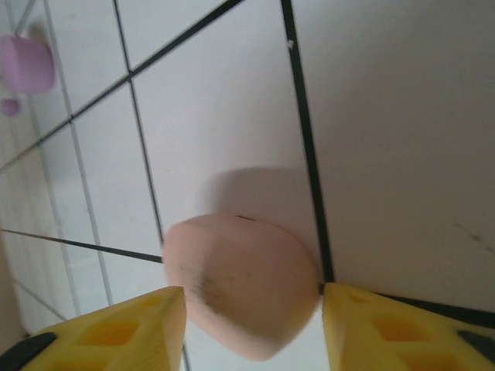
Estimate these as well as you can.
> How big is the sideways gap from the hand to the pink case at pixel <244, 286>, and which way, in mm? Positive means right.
-3
